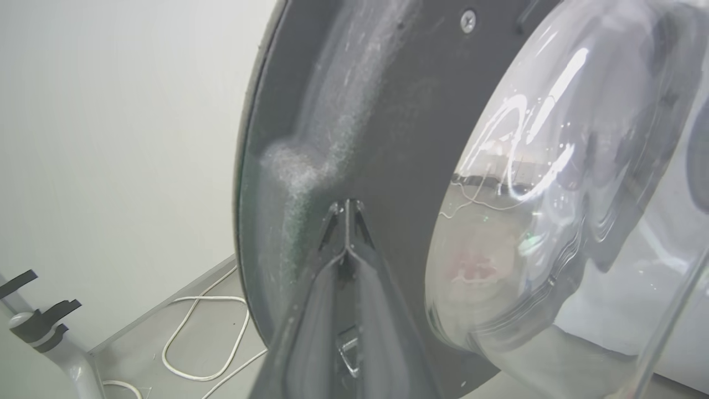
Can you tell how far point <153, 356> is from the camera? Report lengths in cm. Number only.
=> 68.5
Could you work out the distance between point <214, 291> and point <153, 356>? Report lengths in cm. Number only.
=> 21.6
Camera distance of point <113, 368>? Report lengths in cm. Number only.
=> 66.6
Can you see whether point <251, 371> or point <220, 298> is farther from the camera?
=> point <220, 298>
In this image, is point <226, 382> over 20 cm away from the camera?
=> Yep
